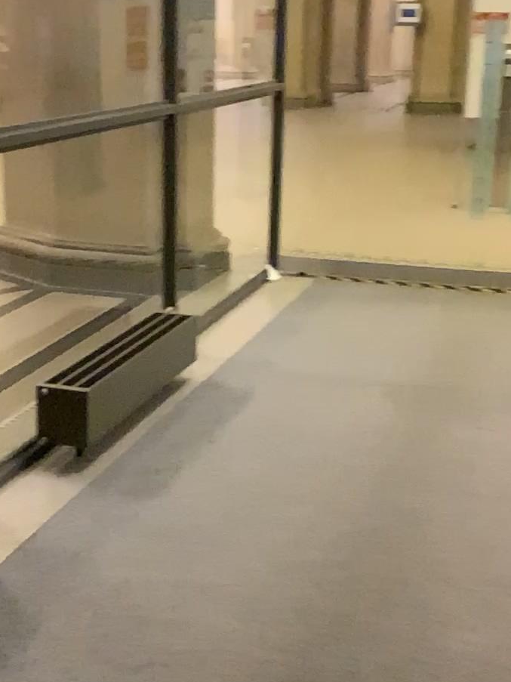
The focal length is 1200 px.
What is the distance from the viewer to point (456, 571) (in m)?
3.46

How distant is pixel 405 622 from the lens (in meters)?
3.16

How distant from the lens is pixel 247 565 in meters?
3.47

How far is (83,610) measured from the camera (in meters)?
3.18

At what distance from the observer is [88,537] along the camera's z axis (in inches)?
143

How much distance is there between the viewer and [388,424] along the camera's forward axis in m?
4.64

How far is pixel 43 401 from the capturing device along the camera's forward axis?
421 cm
